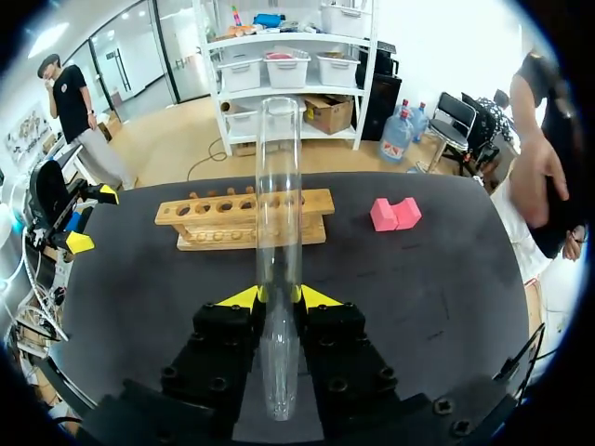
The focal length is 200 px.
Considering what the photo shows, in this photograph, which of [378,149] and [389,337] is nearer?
[389,337]

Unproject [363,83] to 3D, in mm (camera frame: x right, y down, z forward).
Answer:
(616, -1042, 1190)

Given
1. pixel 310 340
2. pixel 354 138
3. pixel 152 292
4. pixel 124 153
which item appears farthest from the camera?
pixel 124 153

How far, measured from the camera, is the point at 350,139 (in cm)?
173.2

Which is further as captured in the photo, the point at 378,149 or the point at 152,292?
the point at 378,149

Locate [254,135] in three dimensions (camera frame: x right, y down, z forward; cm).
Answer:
(-25.6, -67.2, 152.3)

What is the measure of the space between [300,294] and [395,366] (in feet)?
0.788

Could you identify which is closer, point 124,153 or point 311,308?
point 311,308

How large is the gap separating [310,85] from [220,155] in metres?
0.990

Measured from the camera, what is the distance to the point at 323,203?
0.236 m

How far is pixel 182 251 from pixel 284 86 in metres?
1.291

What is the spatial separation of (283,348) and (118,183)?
2.239m

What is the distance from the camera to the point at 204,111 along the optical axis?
2311 millimetres

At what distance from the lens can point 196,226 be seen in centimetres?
30.6

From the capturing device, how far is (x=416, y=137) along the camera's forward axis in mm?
1681

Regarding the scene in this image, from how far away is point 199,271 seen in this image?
0.276 m

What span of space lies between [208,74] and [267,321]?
1.483m

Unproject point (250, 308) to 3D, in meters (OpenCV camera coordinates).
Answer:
(-0.016, 0.042, 0.082)

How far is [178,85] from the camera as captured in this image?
2.436 meters

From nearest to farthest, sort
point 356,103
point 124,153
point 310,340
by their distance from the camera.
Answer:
point 310,340
point 356,103
point 124,153

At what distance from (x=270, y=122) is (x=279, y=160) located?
0.078 ft

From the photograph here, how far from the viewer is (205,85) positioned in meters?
2.592

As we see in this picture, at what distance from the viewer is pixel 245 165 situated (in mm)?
1568
